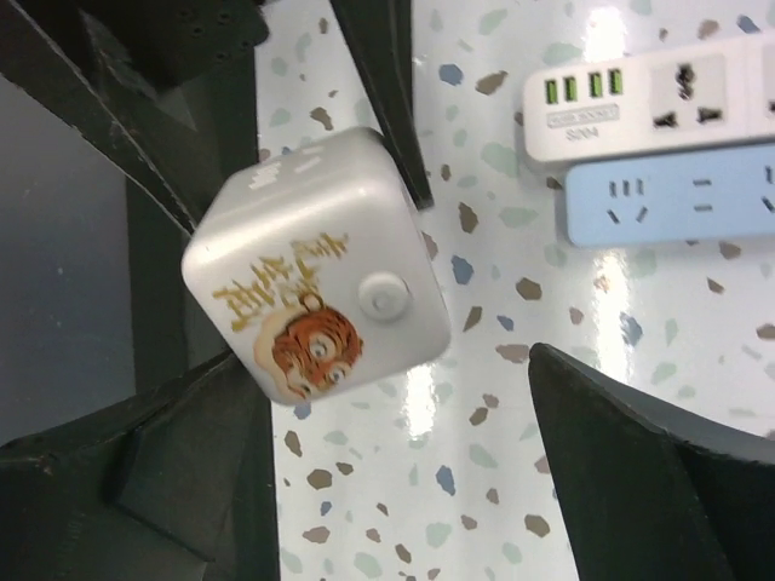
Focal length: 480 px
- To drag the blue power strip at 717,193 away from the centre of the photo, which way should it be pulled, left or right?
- right
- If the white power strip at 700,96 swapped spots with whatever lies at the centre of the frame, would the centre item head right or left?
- right
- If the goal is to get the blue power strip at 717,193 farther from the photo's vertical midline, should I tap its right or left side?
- left
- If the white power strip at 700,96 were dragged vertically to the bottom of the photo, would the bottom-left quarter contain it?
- no
